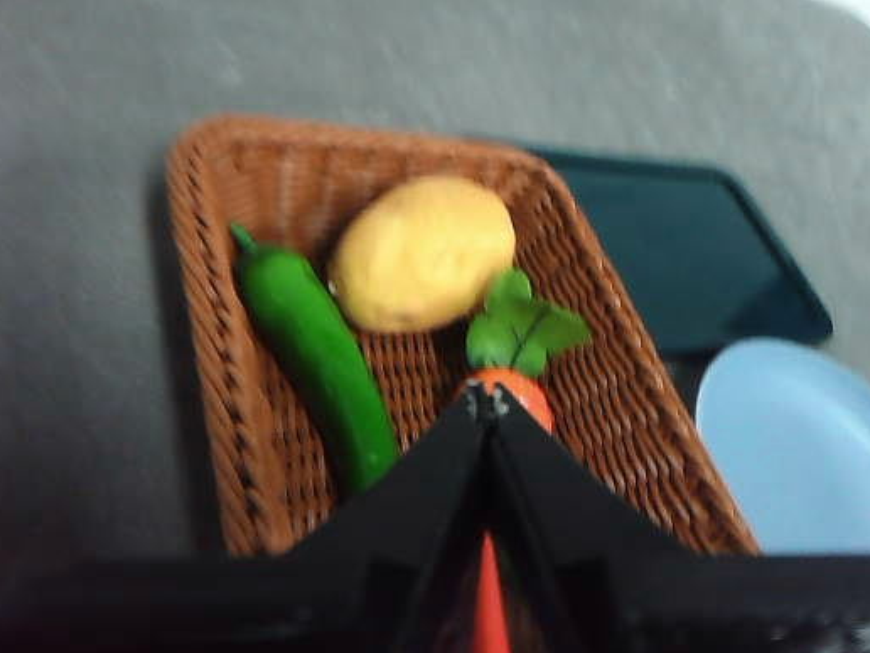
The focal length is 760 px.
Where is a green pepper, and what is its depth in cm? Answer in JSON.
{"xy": [299, 321], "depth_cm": 29.6}
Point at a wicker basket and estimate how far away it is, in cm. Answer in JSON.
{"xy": [295, 181], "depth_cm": 34.2}
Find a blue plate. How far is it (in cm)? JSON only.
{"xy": [828, 471], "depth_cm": 45.3}
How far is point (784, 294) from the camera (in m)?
0.543
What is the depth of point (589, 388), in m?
0.355
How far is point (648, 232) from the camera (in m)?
0.514
